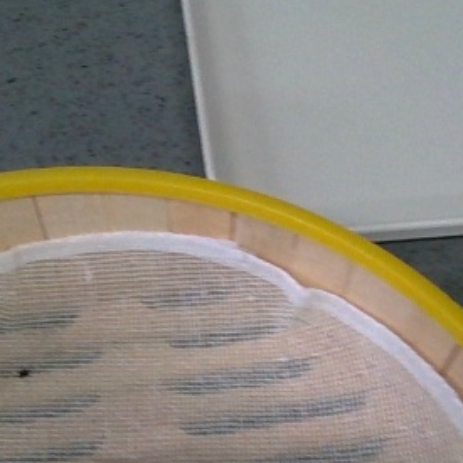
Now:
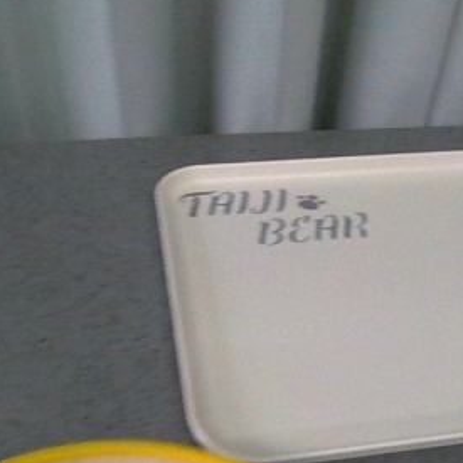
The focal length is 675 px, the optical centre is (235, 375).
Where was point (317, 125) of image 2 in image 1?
out of view
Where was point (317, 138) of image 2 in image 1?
out of view
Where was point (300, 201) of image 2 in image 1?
out of view
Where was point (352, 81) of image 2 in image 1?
out of view
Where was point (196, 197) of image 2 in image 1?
out of view
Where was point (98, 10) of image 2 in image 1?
out of view
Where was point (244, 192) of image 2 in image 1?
out of view
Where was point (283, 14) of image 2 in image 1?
out of view
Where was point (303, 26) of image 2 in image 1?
out of view
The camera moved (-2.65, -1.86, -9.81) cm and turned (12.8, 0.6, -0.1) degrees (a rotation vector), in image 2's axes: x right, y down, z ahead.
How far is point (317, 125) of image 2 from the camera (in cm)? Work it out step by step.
In image 1: out of view, so can't triangulate
Estimated depth ≈ 57.7 cm
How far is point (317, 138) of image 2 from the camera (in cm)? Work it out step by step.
In image 1: out of view, so can't triangulate
Estimated depth ≈ 55.8 cm
